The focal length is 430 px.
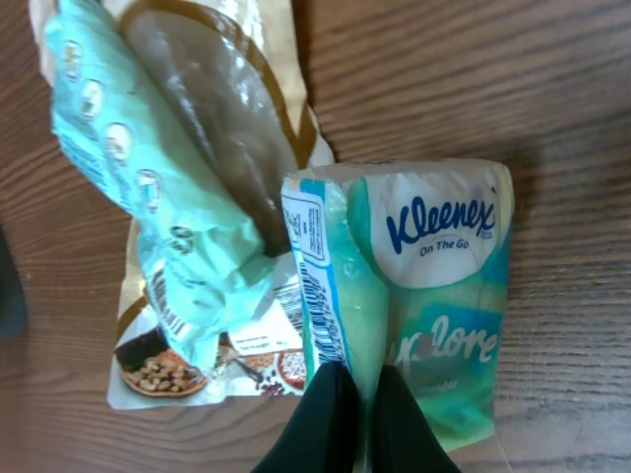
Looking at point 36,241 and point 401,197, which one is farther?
point 36,241

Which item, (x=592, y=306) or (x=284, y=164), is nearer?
(x=592, y=306)

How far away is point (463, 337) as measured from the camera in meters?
0.103

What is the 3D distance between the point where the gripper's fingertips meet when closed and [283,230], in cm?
6.9

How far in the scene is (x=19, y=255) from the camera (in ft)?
1.155

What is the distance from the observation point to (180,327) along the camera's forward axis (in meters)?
0.155

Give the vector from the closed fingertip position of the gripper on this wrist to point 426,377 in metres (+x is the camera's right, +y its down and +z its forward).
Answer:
(0.018, 0.000, 0.005)

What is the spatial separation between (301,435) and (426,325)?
1.71 inches

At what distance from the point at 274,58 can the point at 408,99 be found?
0.049 m

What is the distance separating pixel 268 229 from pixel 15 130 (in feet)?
0.847

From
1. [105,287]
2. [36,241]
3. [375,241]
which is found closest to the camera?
[375,241]

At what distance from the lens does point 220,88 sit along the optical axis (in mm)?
152

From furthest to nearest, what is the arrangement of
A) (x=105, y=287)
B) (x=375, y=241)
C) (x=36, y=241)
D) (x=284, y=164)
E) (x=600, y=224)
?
1. (x=36, y=241)
2. (x=105, y=287)
3. (x=284, y=164)
4. (x=600, y=224)
5. (x=375, y=241)

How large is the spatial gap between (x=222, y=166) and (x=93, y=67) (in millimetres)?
48

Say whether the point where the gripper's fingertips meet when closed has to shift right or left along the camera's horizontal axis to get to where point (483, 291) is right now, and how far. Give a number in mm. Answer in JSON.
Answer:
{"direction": "right", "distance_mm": 33}

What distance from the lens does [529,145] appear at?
4.90 inches

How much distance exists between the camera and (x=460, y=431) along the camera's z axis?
0.359 ft

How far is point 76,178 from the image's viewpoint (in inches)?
10.96

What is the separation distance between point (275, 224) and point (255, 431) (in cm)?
13.8

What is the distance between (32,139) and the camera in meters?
0.300

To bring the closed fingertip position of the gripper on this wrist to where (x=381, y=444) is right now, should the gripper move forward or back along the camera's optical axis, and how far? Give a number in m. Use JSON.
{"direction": "back", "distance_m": 0.028}

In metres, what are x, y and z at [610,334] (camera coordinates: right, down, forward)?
(0.091, 0.030, 0.122)

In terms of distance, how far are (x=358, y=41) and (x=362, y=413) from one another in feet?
0.407

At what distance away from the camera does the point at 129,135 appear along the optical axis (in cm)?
13.0

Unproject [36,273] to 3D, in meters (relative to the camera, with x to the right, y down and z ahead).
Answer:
(-0.210, 0.028, 0.342)

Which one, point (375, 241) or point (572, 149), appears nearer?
point (375, 241)

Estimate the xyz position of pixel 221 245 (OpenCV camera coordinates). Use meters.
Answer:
(-0.026, 0.002, 0.125)
